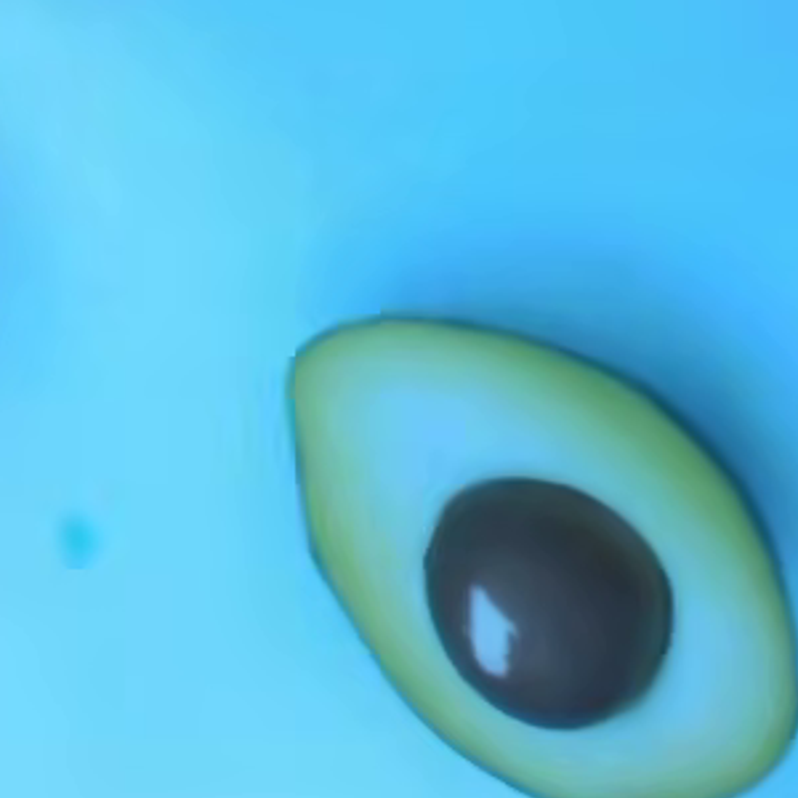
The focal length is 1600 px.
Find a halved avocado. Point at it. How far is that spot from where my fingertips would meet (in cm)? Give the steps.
Where the fingertips would meet: at (527, 608), depth ≈ 12.0 cm
Halved avocado: at (551, 570), depth ≈ 23.2 cm
Ahead = object depth - fingertip depth = 23.2 - 12.0 = 11.2 cm
Right of the fingertips ≈ 0.8 cm
Down from the fingertips ≈ 2.3 cm
Total distance = sqrt(ahead^2 + right^2 + down^2) = sqrt(11.2^2 + 0.8^2 + 2.3^2) = 11.5 cm
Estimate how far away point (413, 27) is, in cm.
26.7
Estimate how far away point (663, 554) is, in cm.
23.7
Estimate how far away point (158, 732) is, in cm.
28.2
